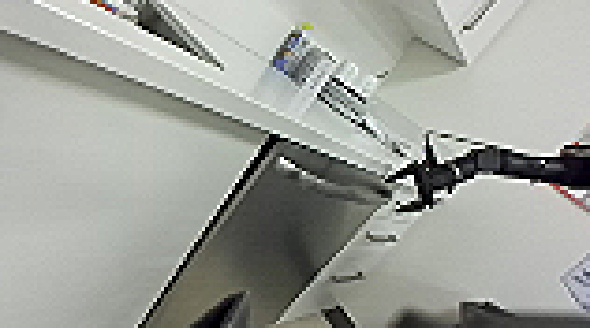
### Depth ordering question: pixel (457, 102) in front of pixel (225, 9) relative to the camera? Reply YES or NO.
NO

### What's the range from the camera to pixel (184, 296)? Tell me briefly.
I'd estimate 0.83 metres.

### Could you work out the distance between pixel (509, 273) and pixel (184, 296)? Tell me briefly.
approx 1.21 metres

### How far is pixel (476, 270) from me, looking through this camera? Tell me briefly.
Approximately 1.38 metres.

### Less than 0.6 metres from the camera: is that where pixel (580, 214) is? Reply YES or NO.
NO

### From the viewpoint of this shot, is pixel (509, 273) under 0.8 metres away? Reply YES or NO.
NO

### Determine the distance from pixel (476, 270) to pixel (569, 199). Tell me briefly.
0.43 metres or so.

